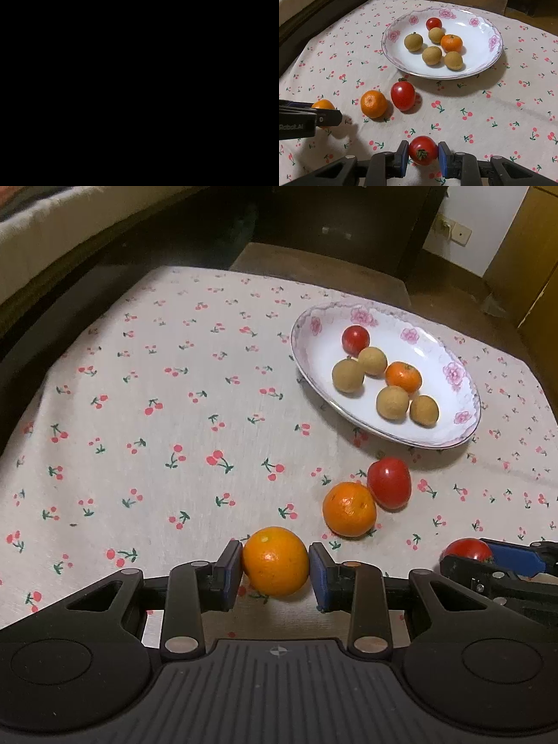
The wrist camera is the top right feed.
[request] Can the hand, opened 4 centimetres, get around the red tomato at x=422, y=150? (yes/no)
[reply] yes
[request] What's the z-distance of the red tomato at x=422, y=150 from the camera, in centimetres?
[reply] around 13.4 centimetres
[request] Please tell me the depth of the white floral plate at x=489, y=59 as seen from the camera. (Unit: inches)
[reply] around 8.6 inches
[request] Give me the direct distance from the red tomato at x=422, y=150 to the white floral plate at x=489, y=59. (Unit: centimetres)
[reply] around 16.1 centimetres
